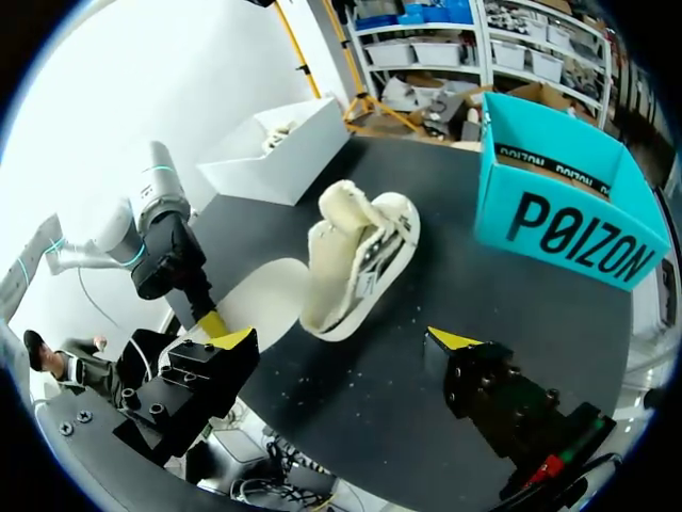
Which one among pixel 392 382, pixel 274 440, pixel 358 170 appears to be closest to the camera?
pixel 392 382

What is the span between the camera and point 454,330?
264 mm

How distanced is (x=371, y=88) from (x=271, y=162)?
2.269 meters

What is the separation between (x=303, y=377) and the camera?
290 mm

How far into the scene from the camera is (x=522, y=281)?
258 millimetres

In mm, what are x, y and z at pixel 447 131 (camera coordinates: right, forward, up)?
(779, 1375, 911)

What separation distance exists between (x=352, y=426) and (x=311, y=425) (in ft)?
0.193

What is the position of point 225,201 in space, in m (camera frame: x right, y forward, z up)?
(-0.379, 0.643, 0.170)

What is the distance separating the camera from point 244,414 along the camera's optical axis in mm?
879

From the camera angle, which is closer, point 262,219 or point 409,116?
point 262,219

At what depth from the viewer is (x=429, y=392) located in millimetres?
231

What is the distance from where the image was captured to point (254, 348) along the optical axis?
0.108 metres

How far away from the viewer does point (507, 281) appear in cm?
26.9

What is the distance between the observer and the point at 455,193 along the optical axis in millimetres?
383

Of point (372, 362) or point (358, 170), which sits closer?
point (372, 362)

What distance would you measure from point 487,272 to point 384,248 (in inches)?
6.60

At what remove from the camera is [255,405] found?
280 mm

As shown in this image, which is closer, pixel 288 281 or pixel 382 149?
pixel 288 281

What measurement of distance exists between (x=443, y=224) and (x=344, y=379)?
0.954ft

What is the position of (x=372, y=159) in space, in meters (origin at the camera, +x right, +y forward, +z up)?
(0.072, 0.515, 0.230)

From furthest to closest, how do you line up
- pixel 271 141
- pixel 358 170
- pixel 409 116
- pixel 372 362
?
pixel 409 116 → pixel 271 141 → pixel 358 170 → pixel 372 362

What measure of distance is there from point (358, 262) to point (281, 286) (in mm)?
96

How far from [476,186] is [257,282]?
0.425 m
